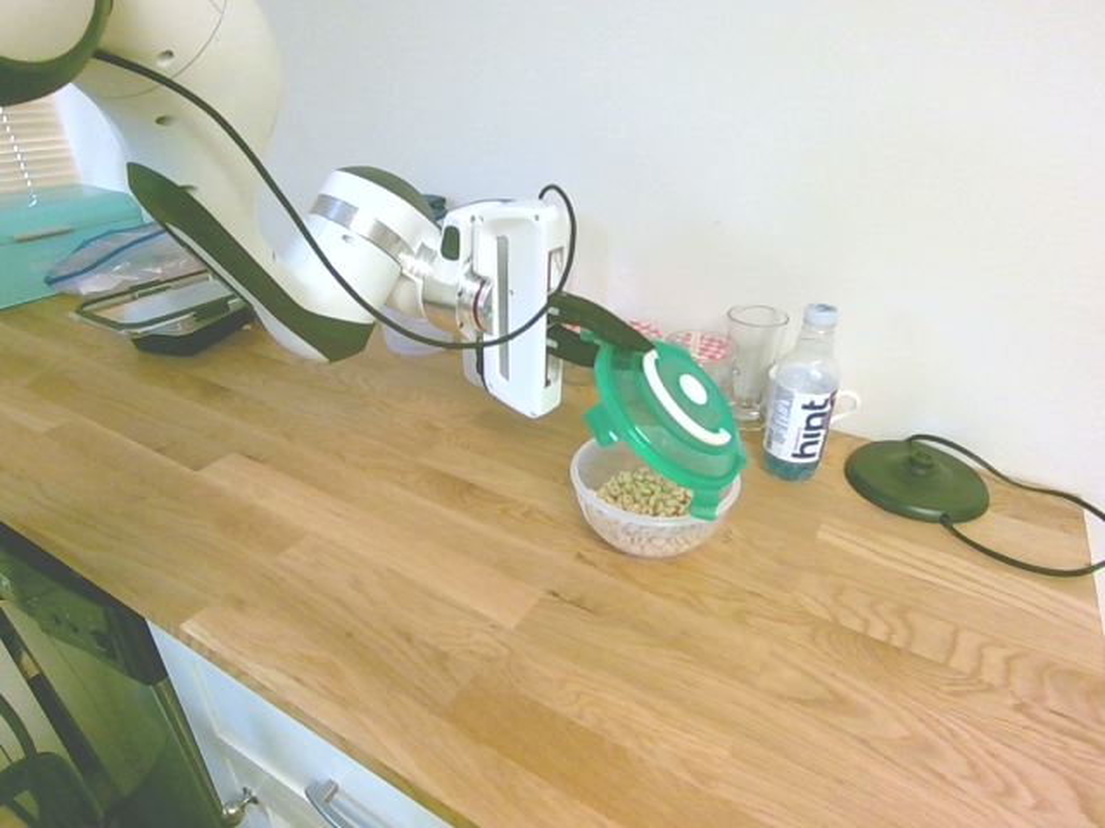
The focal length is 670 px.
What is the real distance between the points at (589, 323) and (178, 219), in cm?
30.5
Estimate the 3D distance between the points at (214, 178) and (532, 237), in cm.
23.7
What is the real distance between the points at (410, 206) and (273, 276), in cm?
14.8
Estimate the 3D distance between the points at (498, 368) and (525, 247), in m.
0.134
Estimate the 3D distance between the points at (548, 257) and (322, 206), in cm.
19.9
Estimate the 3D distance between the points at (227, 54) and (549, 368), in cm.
35.9
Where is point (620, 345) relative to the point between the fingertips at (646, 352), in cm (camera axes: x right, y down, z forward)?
-2.2, -0.6, -0.1
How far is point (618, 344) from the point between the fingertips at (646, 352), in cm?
2.4
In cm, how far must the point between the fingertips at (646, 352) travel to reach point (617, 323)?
3.6
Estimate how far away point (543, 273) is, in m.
0.565
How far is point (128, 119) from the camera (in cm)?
37.6
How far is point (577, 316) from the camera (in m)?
0.566
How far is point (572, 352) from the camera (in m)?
0.587
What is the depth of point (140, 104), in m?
0.363
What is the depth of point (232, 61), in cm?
37.1
